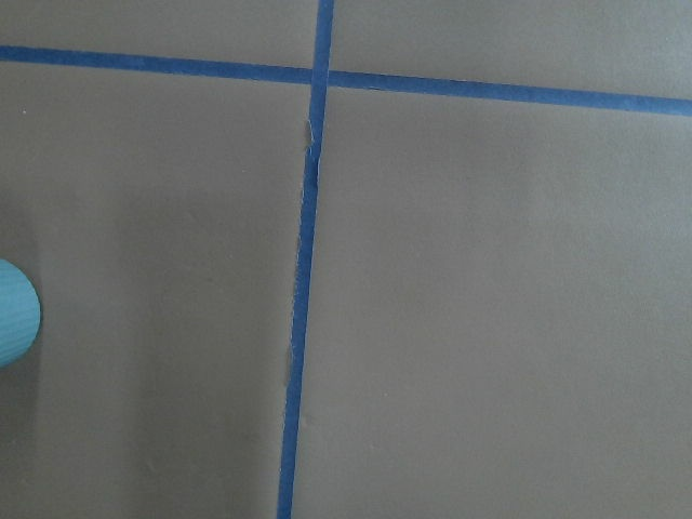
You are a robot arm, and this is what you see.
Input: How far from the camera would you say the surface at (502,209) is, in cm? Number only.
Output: 33.0
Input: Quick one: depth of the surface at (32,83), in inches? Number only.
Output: 12.9
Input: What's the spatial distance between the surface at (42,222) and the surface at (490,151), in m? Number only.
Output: 0.301
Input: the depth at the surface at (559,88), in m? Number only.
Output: 0.325
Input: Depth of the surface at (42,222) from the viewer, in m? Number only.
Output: 0.334
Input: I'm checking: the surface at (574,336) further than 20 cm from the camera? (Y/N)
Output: Y
